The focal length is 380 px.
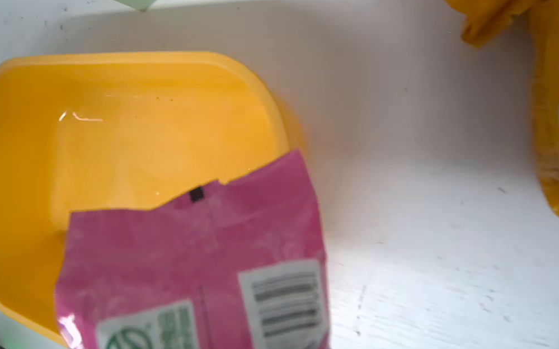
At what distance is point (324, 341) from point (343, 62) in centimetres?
16.7

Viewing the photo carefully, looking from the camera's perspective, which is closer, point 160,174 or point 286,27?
point 286,27

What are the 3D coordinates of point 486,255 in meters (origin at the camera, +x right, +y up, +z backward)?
(0.098, -0.035, -0.203)

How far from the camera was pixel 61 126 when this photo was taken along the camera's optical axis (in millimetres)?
289

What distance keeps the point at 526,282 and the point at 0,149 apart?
13.25 inches

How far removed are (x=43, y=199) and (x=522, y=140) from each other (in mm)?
326

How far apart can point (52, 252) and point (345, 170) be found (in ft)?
0.794

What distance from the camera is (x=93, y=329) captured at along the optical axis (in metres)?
0.062

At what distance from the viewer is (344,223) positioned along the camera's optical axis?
223 mm

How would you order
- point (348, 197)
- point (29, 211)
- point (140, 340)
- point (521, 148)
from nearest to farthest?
1. point (140, 340)
2. point (521, 148)
3. point (348, 197)
4. point (29, 211)

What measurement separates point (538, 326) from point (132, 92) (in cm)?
26.1

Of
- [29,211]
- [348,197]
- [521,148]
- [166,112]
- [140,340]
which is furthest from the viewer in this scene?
[29,211]

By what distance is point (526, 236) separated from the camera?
19.7cm

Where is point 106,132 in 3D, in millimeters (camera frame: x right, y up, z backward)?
(-134, 30, -273)

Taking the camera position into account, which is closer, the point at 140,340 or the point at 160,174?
the point at 140,340

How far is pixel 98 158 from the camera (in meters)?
0.278

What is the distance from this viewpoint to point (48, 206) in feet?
0.972

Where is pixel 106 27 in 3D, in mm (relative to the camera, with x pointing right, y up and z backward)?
(-136, 108, -270)

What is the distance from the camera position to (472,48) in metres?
0.195

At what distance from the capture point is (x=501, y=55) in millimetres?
192

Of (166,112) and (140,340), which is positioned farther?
(166,112)

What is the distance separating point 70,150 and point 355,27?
23.3cm

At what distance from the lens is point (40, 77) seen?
23.6 centimetres
